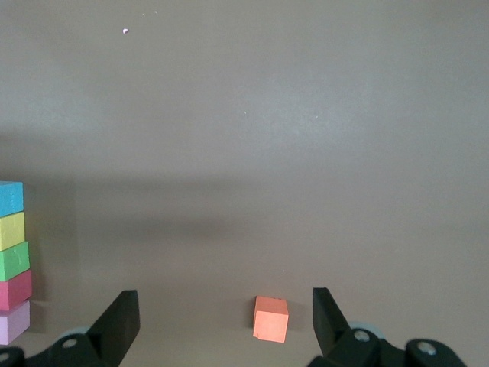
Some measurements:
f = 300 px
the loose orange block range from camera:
56.5cm
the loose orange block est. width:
6.7cm
